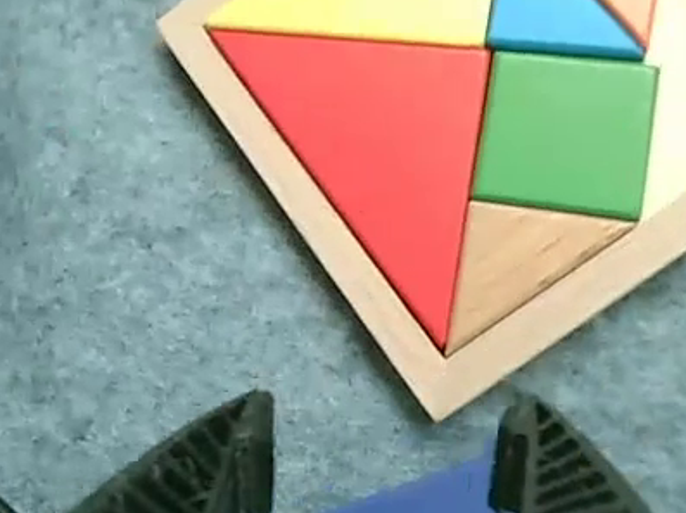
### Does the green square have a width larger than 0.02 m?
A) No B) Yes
B

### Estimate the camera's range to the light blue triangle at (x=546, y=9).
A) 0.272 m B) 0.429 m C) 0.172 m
C

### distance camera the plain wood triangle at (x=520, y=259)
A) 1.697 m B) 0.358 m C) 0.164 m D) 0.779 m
C

